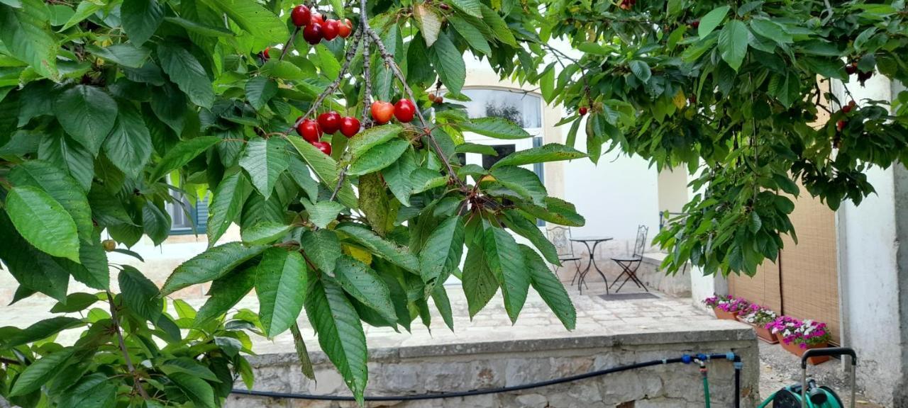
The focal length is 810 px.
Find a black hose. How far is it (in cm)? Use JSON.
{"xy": [503, 389], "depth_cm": 463.8}
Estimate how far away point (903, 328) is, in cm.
557.5
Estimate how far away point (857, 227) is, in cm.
602.8
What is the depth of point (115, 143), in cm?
186.8
